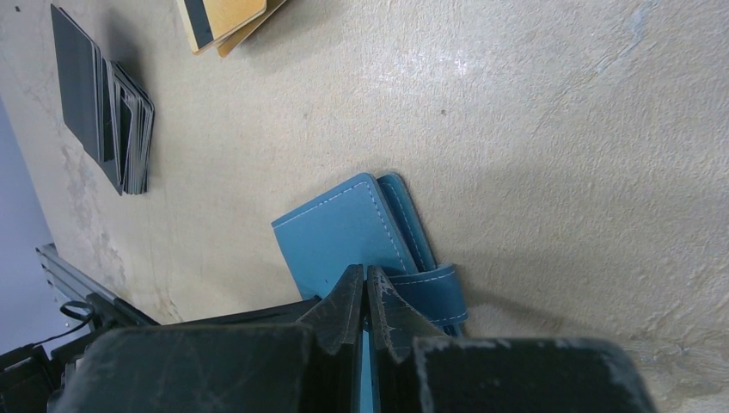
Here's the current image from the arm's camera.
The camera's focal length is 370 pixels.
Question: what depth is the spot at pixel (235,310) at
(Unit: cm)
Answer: About 26.8 cm from the camera.

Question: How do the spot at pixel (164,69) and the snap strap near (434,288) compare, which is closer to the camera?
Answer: The snap strap near (434,288) is nearer the lens.

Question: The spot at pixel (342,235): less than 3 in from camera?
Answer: Nope

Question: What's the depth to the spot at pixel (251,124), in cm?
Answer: I'd estimate 19.5 cm.

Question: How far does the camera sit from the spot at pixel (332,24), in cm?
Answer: Maybe 14.8 cm.

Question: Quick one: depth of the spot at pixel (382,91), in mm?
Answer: The spot at pixel (382,91) sits about 144 mm away.

